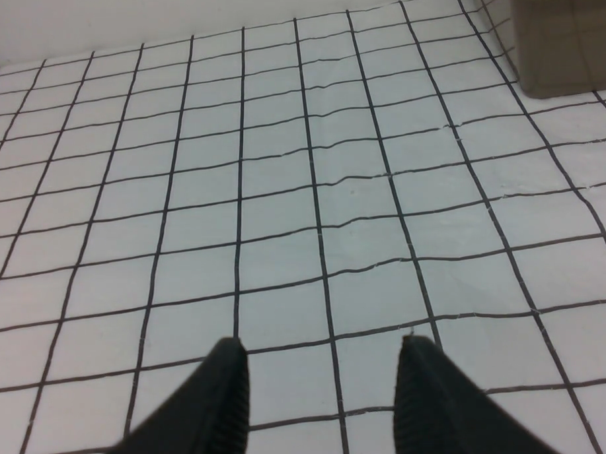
How far is the surface at (282, 112) from the surface at (330, 71)? Give it in centimetres. Round it. Tell me briefly.
About 6 centimetres apart.
Tell me by how much the surface at (515, 62) is farther from the camera than the surface at (321, 426). Give it in centimetres. Round it. Tell me briefly.
I'd say 16 centimetres.
How long would a straight line from the surface at (451, 403) to the surface at (560, 59) be? Give it in centimetres. Round it. Tell me briefly.
Looks like 34 centimetres.
What depth does the camera see the surface at (451, 403) at? Give it in centimetres. Round it. Tell me briefly.
I'd estimate 9 centimetres.
What's the distance to the surface at (330, 71) from the camera position? Give it in centimetres. Round it. Tell me briefly.
Somewhere near 47 centimetres.
Could you check which is nearer to the camera, the surface at (282, 112) or the surface at (560, 59)? Tell me briefly.
The surface at (560, 59), it seems.
Depth estimate for the surface at (205, 387), please. Give it in centimetres. Round it. Tell me briefly.
9 centimetres or so.
